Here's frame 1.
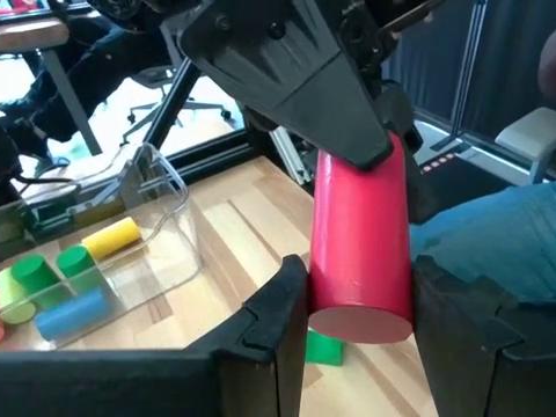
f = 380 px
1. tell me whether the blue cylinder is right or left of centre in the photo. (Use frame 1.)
left
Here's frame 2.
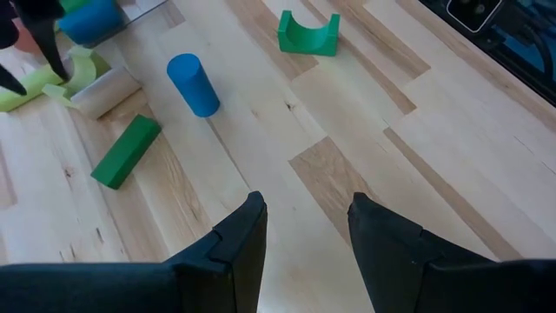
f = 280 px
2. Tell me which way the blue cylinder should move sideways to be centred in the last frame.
right
